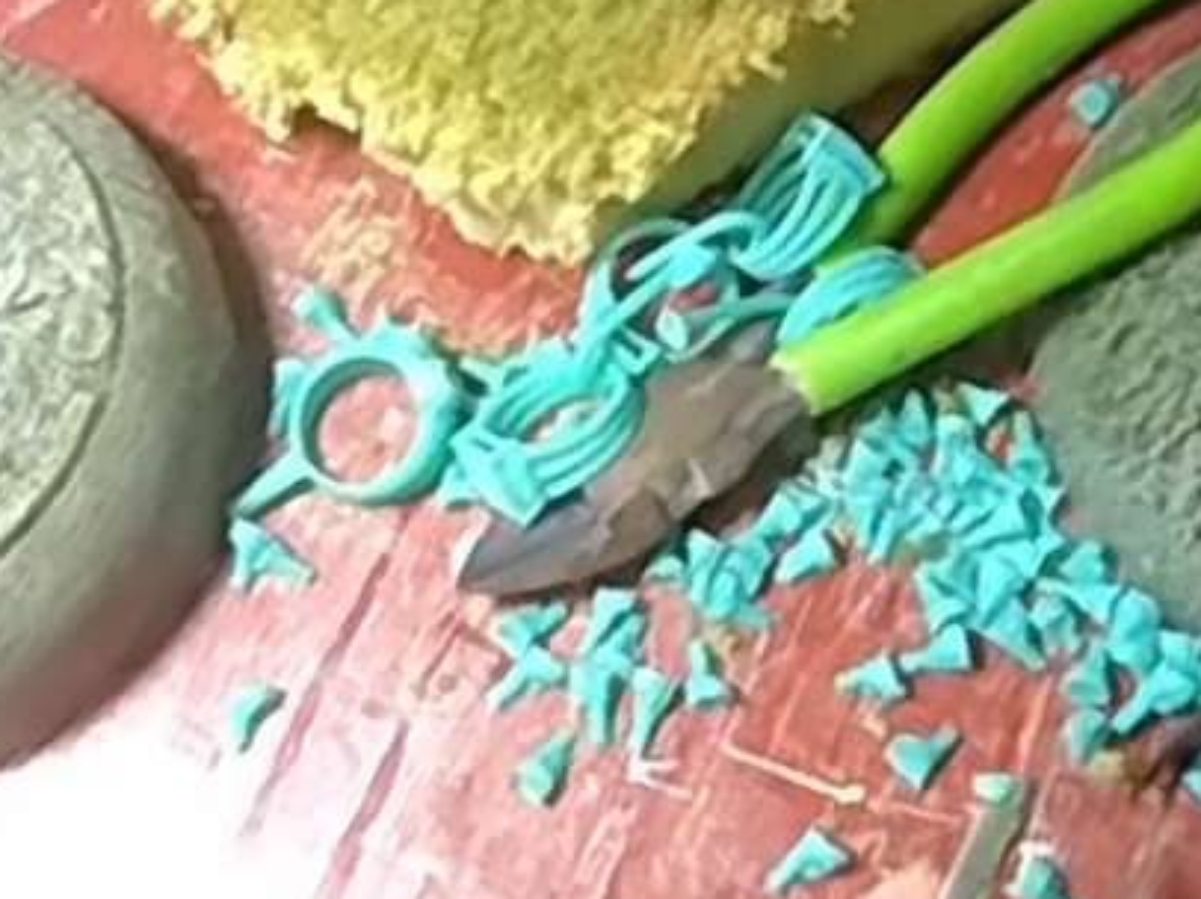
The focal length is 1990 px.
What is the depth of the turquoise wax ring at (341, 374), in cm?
28.4
